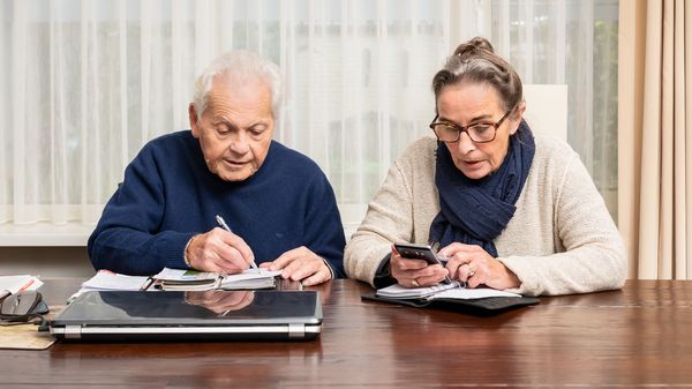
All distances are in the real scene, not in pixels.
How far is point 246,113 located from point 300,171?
287mm

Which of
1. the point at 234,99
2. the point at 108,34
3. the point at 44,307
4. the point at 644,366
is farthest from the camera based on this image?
the point at 108,34

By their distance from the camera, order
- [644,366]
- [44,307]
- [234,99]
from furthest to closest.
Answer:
1. [234,99]
2. [44,307]
3. [644,366]

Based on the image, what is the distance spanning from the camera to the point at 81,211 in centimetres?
330

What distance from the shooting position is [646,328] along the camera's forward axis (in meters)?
1.48

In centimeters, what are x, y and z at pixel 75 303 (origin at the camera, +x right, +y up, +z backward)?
(-46, -18, -149)

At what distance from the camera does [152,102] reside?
3.28 m

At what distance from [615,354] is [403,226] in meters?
0.92

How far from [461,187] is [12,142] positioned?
194 centimetres

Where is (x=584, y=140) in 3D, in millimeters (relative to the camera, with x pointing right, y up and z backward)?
(912, 208, -3369)

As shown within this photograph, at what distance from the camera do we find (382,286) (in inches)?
74.8

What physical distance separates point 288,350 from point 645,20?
242cm

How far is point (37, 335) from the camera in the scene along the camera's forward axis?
1.41 metres

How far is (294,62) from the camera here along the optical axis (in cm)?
327

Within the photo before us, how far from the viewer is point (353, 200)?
334 cm

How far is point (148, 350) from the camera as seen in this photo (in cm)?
132

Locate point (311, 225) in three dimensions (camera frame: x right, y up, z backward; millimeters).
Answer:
(-88, -81, -2287)

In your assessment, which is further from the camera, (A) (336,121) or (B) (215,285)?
(A) (336,121)

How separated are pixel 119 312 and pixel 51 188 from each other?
6.65 ft

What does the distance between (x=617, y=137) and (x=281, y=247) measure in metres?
1.68

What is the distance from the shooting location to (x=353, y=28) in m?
3.27

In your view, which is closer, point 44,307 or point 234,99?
point 44,307

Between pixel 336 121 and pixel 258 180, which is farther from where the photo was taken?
pixel 336 121
